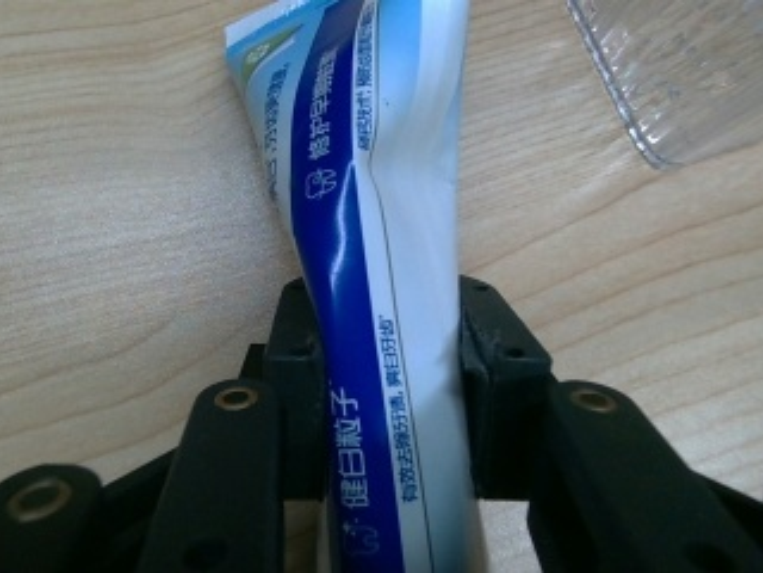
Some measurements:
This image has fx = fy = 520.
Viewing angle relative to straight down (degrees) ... 14
